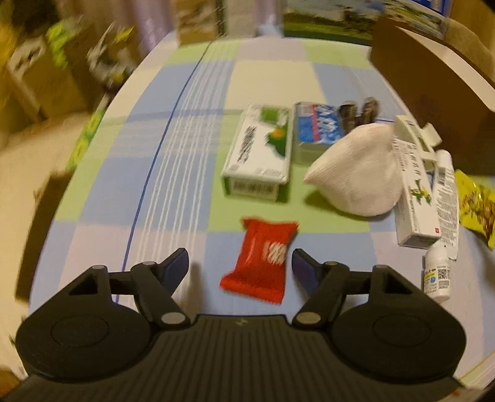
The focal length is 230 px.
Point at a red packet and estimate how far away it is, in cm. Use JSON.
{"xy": [261, 258], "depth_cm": 16.7}
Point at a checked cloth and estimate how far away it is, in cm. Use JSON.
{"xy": [173, 173], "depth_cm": 23.5}
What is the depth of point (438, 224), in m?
0.158
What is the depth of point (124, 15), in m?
0.968
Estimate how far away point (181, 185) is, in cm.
22.5
